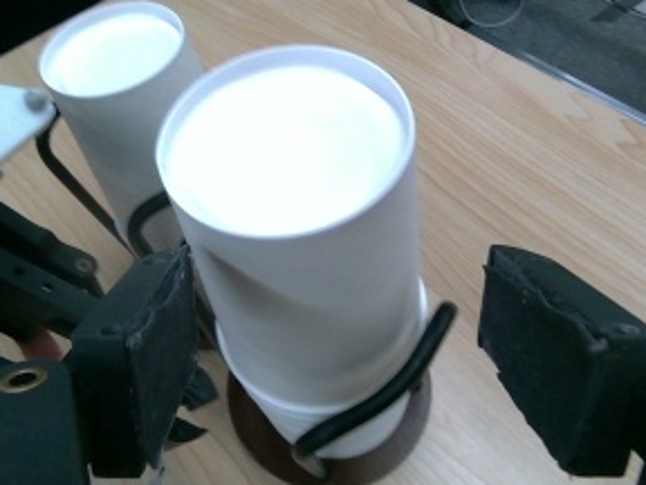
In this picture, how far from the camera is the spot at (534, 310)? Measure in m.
0.080 meters

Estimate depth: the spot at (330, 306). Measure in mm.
124 millimeters

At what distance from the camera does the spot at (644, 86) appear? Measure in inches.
50.0 inches

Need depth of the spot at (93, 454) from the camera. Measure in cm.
6.7 centimeters

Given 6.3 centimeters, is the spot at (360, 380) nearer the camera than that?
no

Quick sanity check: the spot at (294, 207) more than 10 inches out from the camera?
no

